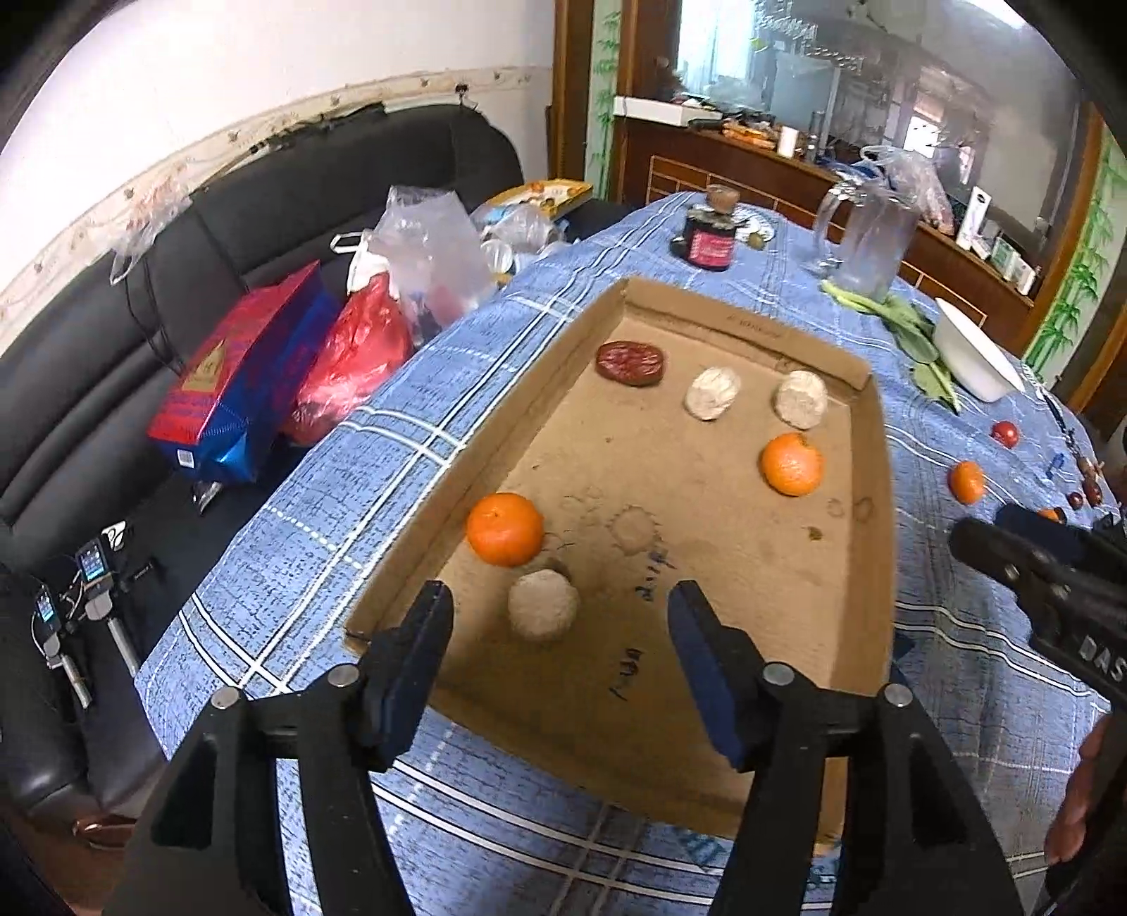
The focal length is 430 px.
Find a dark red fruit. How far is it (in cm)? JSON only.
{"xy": [631, 363], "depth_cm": 25.6}
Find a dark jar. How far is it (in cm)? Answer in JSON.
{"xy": [712, 239], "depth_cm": 36.9}
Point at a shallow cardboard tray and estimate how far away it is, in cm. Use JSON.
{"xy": [878, 493], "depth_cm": 19.7}
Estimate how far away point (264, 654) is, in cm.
14.4
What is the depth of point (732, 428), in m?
0.251
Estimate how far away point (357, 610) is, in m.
0.143
